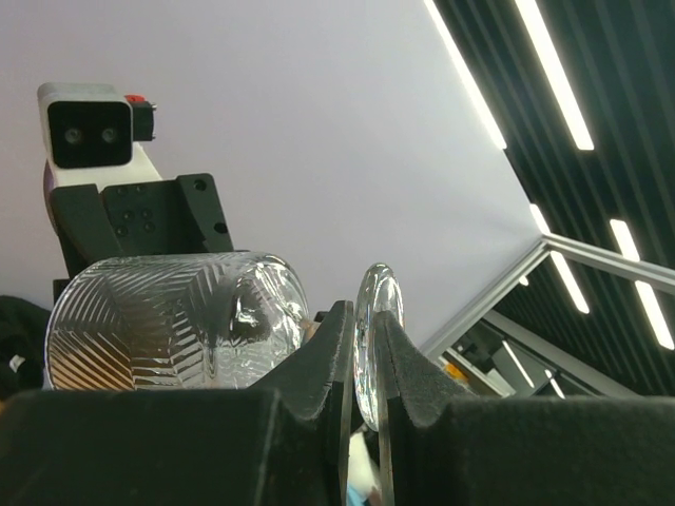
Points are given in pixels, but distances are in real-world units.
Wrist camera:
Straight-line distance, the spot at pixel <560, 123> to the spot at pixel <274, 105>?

About 215.6cm.

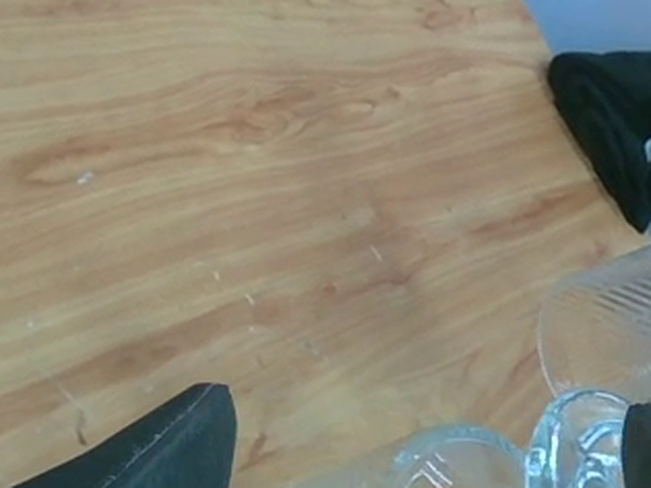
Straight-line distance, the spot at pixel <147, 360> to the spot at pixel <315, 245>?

About 13.4cm.

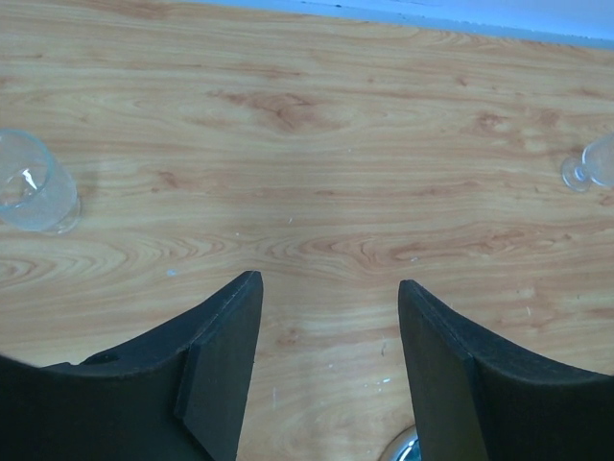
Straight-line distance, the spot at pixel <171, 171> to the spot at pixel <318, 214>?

About 17.8cm.

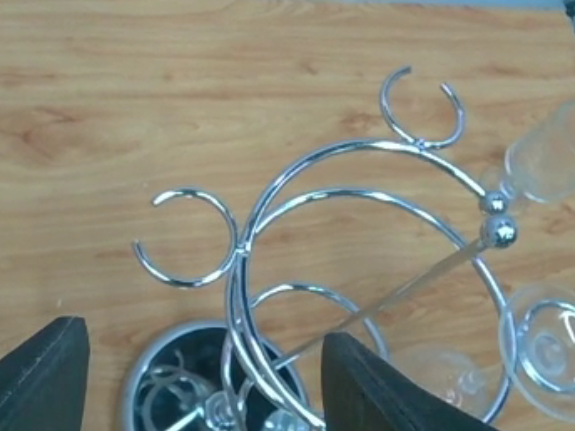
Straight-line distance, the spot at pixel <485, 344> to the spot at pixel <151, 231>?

About 31.4cm.

